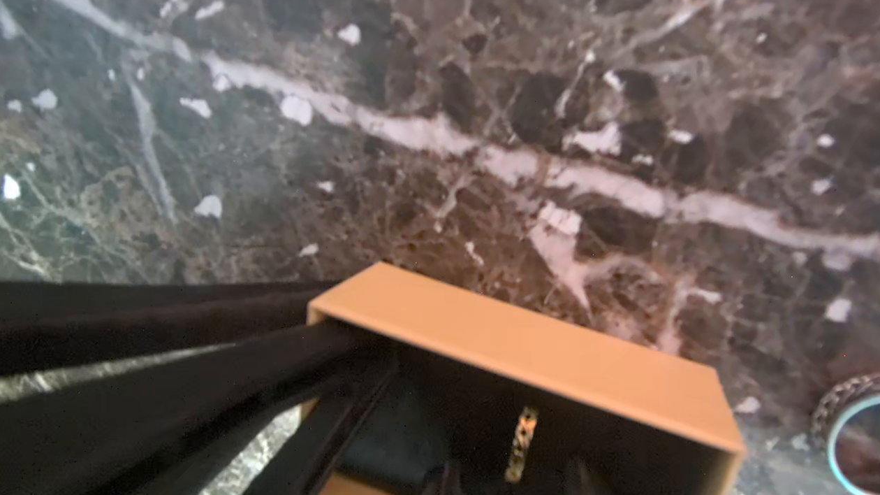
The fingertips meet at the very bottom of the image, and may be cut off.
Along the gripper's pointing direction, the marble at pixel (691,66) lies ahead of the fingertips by 26 millimeters.
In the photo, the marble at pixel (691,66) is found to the right of the gripper.
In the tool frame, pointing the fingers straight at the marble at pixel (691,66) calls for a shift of 33 millimeters right and 73 millimeters up.
